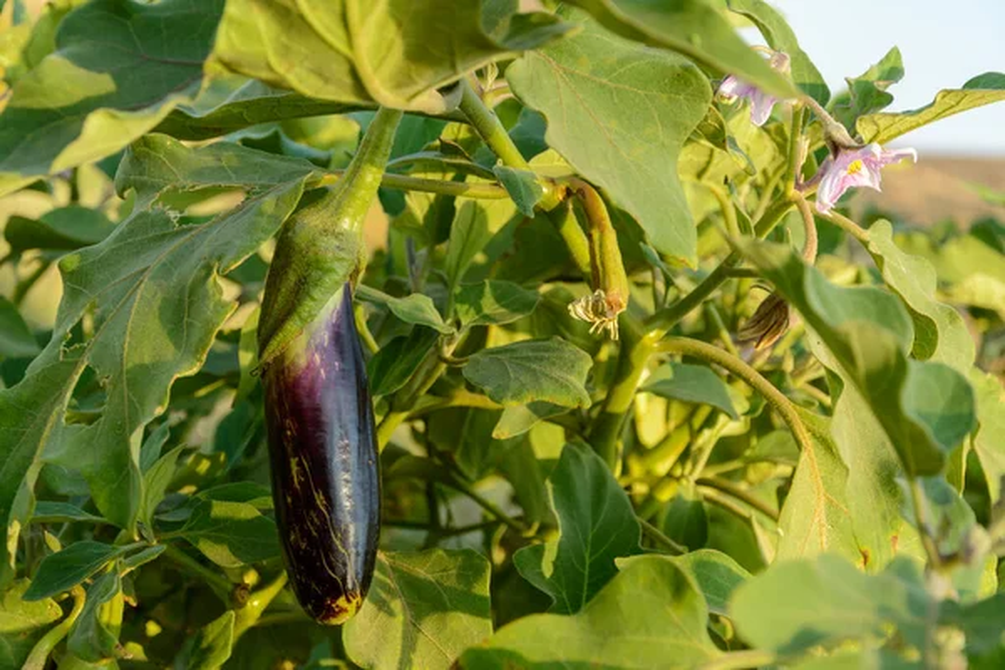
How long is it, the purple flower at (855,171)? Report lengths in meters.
~0.049 meters
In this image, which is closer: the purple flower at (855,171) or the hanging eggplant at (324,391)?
the hanging eggplant
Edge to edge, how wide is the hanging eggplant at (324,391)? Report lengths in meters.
~0.042 meters
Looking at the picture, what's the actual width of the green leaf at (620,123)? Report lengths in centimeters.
~6.6 centimeters
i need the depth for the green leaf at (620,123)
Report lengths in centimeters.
~76.1 centimeters
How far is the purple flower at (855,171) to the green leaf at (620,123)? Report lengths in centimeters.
~17.4 centimeters
